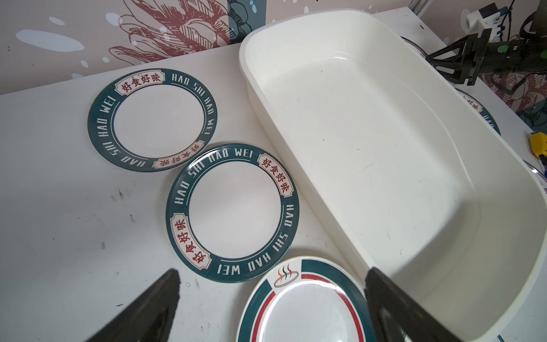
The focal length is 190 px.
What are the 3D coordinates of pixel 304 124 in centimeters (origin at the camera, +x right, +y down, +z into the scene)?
(6.0, -7.4, 35.4)

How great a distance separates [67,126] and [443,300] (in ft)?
1.879

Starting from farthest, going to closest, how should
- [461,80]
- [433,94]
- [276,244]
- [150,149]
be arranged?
[461,80] → [433,94] → [150,149] → [276,244]

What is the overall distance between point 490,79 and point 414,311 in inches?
32.40

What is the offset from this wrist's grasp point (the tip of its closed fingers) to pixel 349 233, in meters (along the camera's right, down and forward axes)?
(0.082, 0.015, 0.108)

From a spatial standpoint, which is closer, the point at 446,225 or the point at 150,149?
the point at 150,149

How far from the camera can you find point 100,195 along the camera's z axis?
258 millimetres

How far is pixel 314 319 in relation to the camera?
0.793ft

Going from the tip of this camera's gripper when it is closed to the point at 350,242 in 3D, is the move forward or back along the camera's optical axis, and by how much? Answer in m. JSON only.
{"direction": "forward", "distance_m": 0.108}

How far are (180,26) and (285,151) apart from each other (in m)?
0.305

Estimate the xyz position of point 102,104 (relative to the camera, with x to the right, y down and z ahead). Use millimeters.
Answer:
(-258, -89, 292)

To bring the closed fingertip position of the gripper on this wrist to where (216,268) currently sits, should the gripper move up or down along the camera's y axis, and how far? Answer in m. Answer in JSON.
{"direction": "down", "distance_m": 0.068}

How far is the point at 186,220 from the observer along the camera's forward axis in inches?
10.16

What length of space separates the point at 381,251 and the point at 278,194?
0.588 ft

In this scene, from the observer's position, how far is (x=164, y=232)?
25.4 cm

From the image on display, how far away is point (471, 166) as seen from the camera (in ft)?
1.130

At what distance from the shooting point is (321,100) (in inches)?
15.12

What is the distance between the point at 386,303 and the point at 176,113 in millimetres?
342

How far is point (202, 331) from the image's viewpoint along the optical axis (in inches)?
8.81

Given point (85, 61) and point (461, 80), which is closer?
point (85, 61)

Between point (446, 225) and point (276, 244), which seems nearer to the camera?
point (276, 244)

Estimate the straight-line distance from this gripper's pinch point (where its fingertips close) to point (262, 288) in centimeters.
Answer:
16.9

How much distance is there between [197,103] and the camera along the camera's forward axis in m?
0.329

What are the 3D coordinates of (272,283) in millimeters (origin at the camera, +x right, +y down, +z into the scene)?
(0, 138, 244)

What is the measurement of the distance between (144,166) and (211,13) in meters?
0.293

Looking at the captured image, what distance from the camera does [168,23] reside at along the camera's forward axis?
339 millimetres

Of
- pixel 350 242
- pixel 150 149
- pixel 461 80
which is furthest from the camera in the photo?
pixel 461 80
